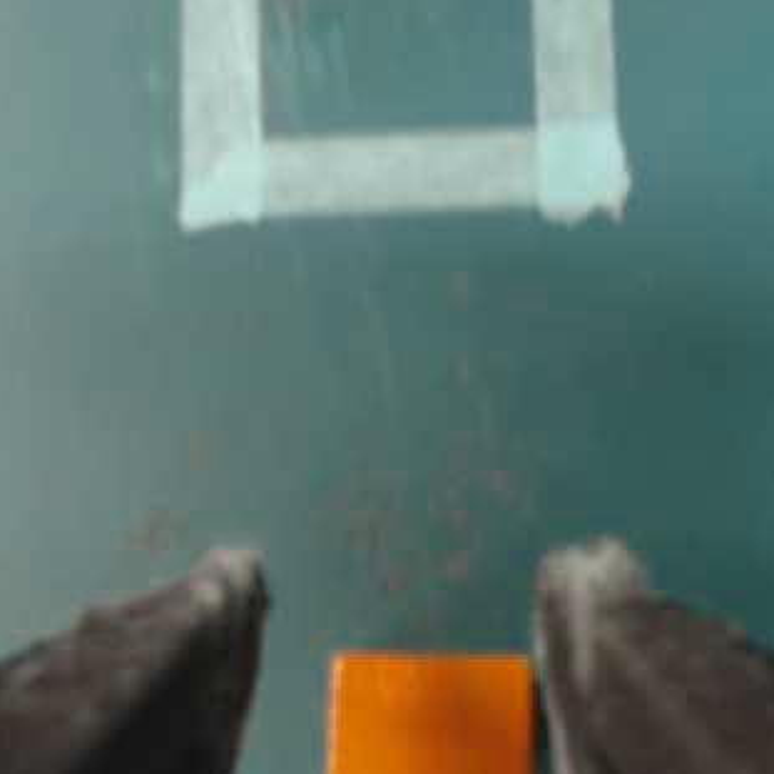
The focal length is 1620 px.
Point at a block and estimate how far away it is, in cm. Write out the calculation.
Position in the image: (429, 762)
Edge pixels: (325, 758), (539, 762)
Apparent size = sqrt((539 - 325)**2 + (762 - 758)**2) = 214 px
Actual size ~ 2.6 cm
Depth = focal length * actual size / apparent size = 1620 * 2.6 / 214 = 19.7 cm
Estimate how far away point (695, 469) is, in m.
0.222
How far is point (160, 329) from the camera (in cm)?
22.8
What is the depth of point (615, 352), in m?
0.225
